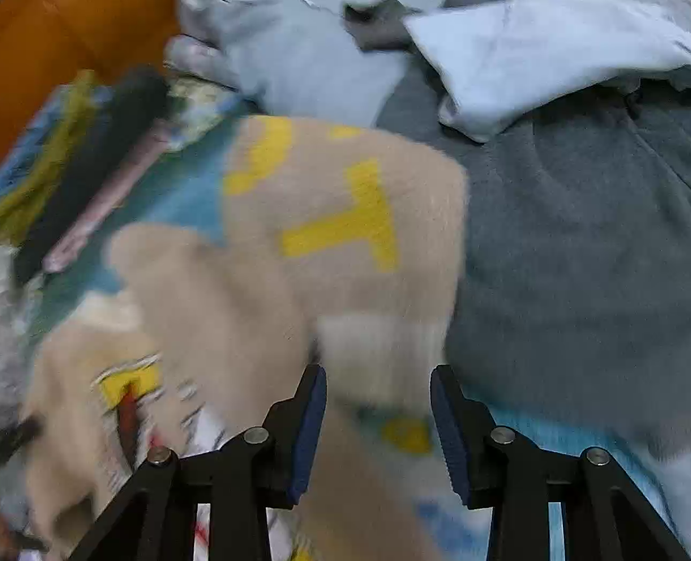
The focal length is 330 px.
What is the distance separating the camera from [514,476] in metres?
0.058

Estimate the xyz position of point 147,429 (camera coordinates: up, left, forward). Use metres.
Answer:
(-0.100, 0.139, 0.181)

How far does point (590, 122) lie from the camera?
0.455ft

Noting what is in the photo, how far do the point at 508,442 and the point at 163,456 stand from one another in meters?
0.090

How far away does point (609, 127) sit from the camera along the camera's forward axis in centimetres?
13.4

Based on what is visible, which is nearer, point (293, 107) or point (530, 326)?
point (530, 326)

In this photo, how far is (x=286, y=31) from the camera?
0.854 ft

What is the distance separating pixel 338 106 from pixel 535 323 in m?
0.201

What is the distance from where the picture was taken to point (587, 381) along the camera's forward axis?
103 mm

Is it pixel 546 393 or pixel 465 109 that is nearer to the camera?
pixel 546 393

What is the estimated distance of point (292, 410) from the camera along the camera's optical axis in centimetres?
9.2

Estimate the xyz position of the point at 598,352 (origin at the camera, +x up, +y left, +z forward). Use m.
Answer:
(-0.029, -0.102, 0.103)

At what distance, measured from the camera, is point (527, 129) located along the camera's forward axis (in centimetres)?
14.9

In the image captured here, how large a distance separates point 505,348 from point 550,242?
0.052 m

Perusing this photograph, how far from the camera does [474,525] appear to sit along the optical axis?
0.411 feet

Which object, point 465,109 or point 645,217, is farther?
point 465,109

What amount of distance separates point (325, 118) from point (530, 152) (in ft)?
0.505

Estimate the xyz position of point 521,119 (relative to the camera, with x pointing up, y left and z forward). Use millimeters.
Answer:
(94, -98, 153)

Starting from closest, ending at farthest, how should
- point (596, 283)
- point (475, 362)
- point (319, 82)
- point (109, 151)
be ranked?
point (596, 283) → point (475, 362) → point (319, 82) → point (109, 151)

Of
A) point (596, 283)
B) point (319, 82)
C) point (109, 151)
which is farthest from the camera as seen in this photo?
point (109, 151)

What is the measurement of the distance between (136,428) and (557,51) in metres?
0.361

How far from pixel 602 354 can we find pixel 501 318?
48 millimetres

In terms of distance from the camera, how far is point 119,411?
0.187m
